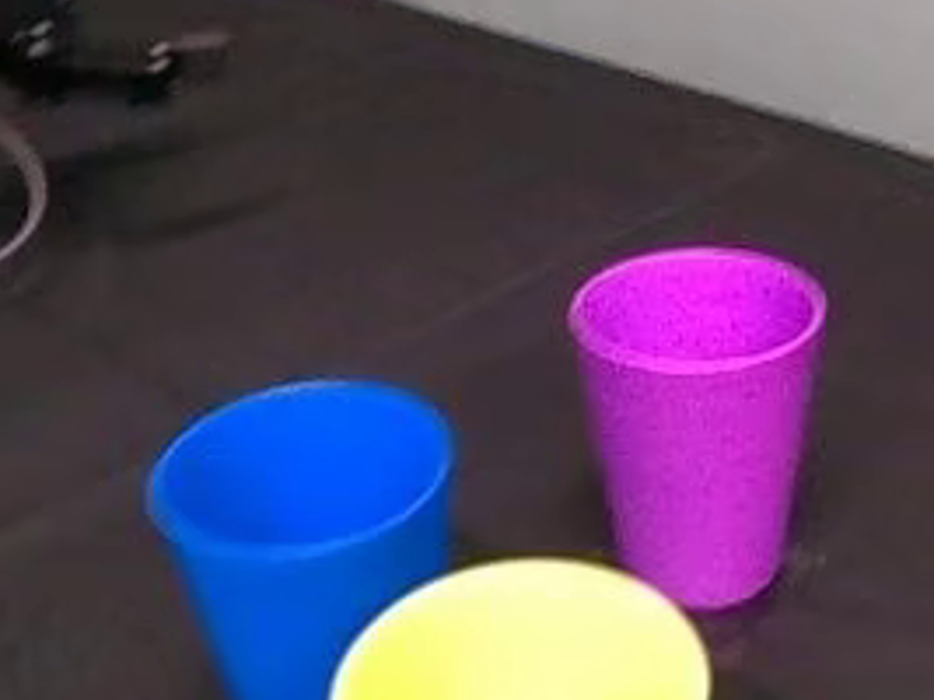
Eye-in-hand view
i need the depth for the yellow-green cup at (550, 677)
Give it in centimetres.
The depth is 26.7 cm.
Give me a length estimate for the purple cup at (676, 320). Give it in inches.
3.9 in, roughly.
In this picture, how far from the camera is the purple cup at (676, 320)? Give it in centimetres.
Approximately 39.1 cm.
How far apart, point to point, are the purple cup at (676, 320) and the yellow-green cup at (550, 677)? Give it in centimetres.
I get 14.6 cm.
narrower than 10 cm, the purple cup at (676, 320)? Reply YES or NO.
YES
